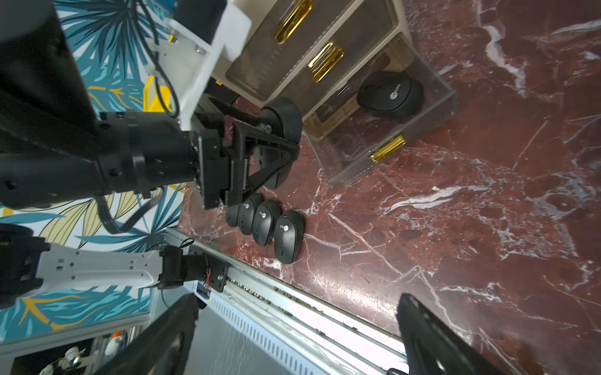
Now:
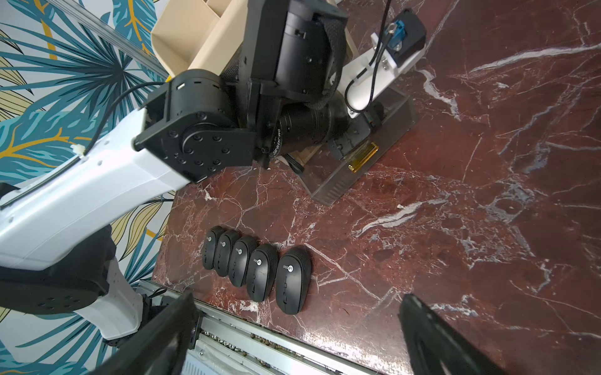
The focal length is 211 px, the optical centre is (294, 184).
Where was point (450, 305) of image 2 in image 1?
[474, 289]
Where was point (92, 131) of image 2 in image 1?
[105, 80]
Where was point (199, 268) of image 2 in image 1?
[223, 224]
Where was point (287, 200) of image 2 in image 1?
[311, 168]
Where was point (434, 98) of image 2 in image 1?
[496, 66]
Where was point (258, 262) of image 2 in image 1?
[285, 227]
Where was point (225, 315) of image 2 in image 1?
[249, 268]
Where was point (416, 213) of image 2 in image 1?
[452, 197]
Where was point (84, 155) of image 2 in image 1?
moved
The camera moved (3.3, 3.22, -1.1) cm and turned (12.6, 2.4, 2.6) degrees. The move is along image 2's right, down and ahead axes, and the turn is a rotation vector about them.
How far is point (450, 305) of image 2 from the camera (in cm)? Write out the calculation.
Same point in image 1: (474, 289)
Lens distortion: small, but non-square pixels can throw off triangulation
Depth by eye: about 24.3 cm
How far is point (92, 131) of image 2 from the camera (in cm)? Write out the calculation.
Same point in image 1: (105, 80)
Lens distortion: small, but non-square pixels can throw off triangulation
Depth by eye: about 67.2 cm
